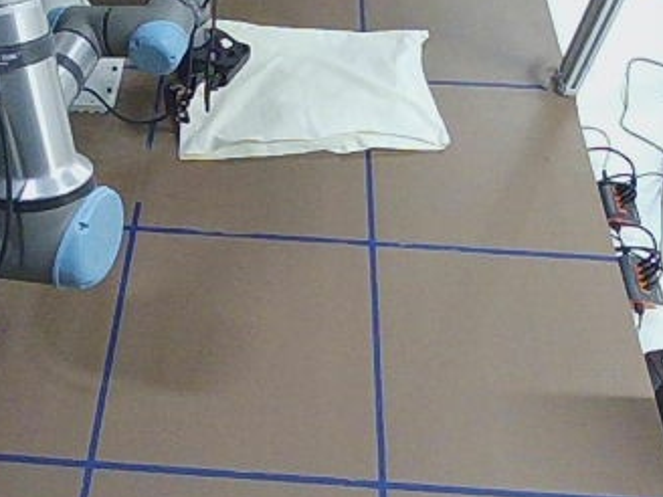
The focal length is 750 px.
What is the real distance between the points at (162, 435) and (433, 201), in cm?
61.6
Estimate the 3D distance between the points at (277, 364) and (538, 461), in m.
0.383
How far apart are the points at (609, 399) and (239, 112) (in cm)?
78.1
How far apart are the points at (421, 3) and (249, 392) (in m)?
0.995
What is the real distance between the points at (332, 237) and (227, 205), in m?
0.189
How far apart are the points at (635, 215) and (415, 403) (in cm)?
63.4
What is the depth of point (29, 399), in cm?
107.6
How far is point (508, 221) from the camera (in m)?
1.268
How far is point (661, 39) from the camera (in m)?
1.706
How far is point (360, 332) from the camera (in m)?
1.143
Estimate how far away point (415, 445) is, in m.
1.039
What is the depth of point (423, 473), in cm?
101.5
